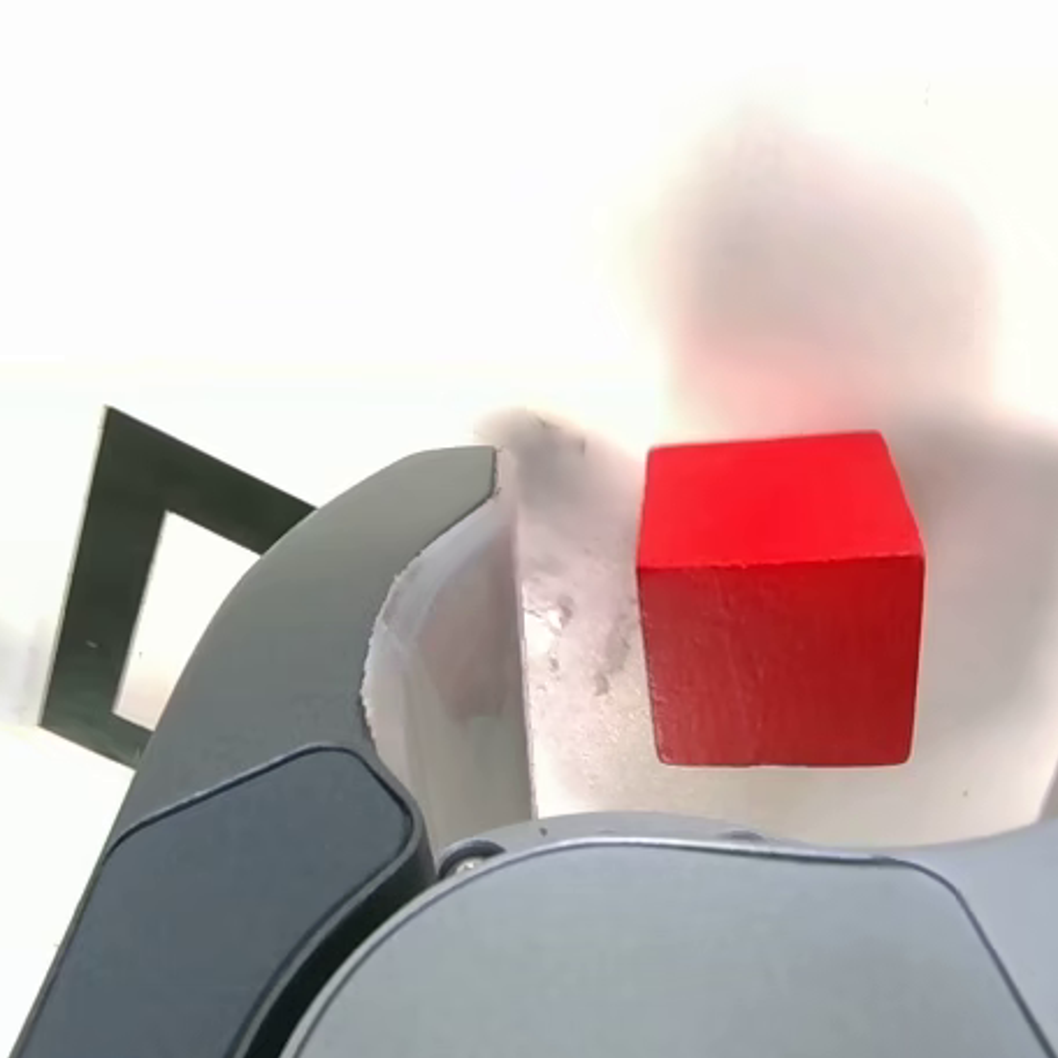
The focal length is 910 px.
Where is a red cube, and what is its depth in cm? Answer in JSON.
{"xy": [783, 599], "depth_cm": 12.1}
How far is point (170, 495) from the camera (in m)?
0.191
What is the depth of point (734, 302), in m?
0.149
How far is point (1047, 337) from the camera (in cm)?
14.3
